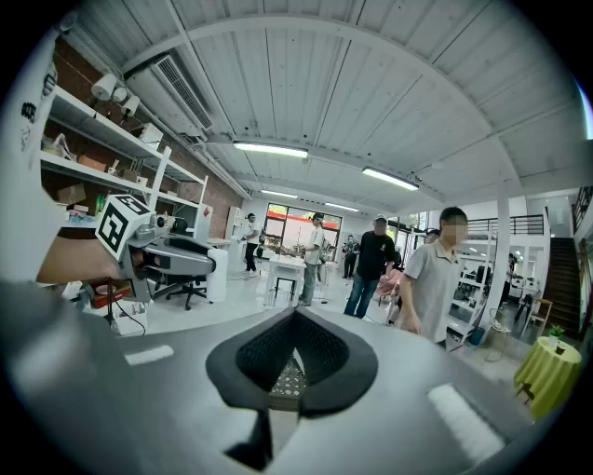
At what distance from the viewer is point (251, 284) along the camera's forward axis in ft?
9.759

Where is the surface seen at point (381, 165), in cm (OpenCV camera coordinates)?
(164.9, -140.7, 232.7)

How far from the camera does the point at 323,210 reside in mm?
4899

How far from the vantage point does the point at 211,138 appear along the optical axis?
215.6cm

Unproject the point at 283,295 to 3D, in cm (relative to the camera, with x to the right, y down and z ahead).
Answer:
(-26.7, 119.7, 275.4)

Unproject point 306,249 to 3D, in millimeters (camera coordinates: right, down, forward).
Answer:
(174, 199, 2378)

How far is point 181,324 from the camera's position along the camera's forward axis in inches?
46.86

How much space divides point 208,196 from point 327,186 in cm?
338.6

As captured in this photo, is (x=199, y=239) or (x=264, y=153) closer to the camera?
(x=199, y=239)

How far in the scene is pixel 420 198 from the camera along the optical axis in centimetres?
304.4

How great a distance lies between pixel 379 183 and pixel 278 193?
2.948 meters

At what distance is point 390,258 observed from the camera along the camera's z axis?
5.516 feet

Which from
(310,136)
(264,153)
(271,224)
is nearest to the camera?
(310,136)

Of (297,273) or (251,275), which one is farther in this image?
(251,275)

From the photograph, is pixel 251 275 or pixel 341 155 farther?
pixel 251 275

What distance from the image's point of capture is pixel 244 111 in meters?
1.595

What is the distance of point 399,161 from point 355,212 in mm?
2946

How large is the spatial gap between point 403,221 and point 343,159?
17.239ft

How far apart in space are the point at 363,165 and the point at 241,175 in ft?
11.396

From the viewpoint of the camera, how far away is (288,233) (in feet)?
16.232

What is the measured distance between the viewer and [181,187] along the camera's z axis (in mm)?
2251

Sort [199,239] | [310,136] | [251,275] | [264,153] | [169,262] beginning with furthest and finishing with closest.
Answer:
[251,275], [264,153], [199,239], [310,136], [169,262]

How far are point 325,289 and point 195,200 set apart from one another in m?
3.947
